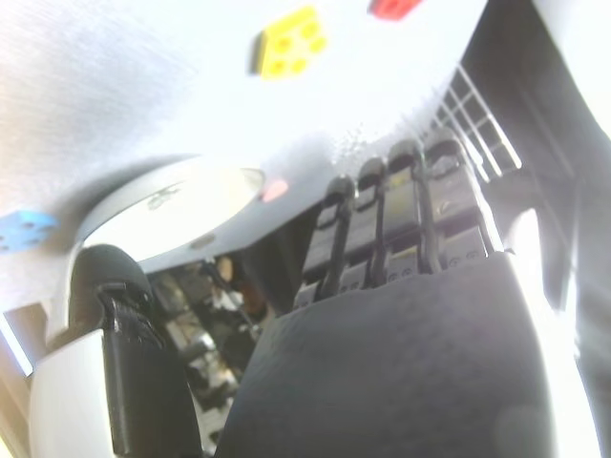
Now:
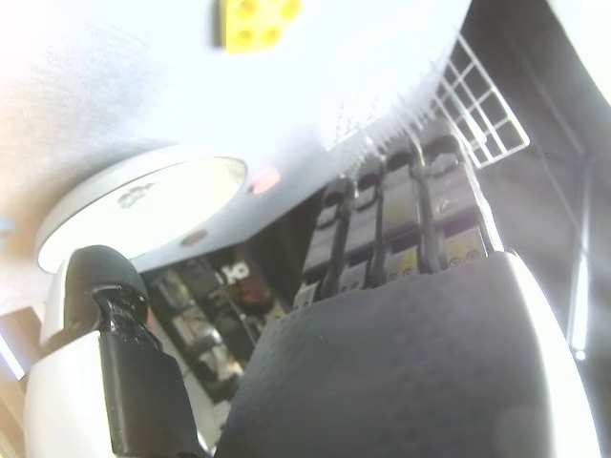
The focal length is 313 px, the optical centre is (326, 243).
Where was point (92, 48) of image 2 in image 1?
[155, 73]
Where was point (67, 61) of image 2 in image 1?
[134, 83]
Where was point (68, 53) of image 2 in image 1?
[136, 77]
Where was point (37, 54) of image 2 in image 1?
[112, 77]
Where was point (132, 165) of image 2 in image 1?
[169, 172]
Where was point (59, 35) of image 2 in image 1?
[133, 63]
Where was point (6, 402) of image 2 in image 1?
[10, 396]
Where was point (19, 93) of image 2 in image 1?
[91, 107]
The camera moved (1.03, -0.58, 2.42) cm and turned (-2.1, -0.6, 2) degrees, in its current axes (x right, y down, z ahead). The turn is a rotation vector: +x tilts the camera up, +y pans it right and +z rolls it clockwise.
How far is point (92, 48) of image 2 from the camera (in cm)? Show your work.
Match in image 1: (155, 73)
Lens distortion: small
Corrected for the turn = (155, 73) rotated by (2.1, 0.6, -2) degrees = (150, 65)
Parallax in x = 150 - 92 = 58 px
Pixels from centre = 150 - 326 = -176 px
Depth = (focal length × move right - pixels from centre × move ahead) / parallax = (313 × 1.03 - (-176) × 2.42) / 58 = (322.39 - (-425.92)) / 58 = 748.31 / 58 = 12.9 cm
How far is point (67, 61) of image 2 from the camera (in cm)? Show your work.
Match in image 1: (134, 83)
Lens distortion: small
Corrected for the turn = (134, 83) rotated by (2.1, 0.6, -2) degrees = (129, 76)
Parallax in x = 129 - 67 = 62 px
Pixels from centre = 129 - 326 = -197 px
Depth = (focal length × move right - pixels from centre × move ahead) / parallax = (313 × 1.03 - (-197) × 2.42) / 62 = (322.39 - (-476.74)) / 62 = 799.13 / 62 = 12.9 cm
